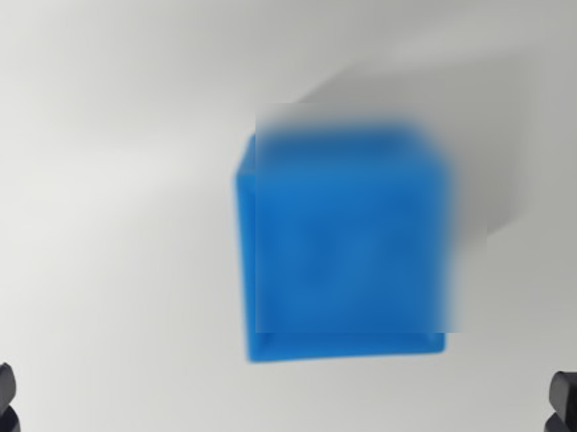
Input: Judging from the image, how far is the surface at (115,243) from the surface at (533,272)?
Output: 142 millimetres
Input: What distance separates the surface at (437,212) from the camera?
Output: 171 millimetres
Input: Which is farther from the spot the photo was taken from, the surface at (533,272) or the surface at (248,282)?
Output: the surface at (533,272)
Input: Let me know the depth of the surface at (115,243).
Output: 227 millimetres
Input: Range to the surface at (447,262)?
Output: 228 millimetres
Input: Estimate how far the surface at (437,212) lies from the surface at (315,189) in the physical scene.
Output: 32 millimetres
Input: Is the camera closer to the surface at (315,189) than to the surface at (46,423)? Yes or no?
Output: yes
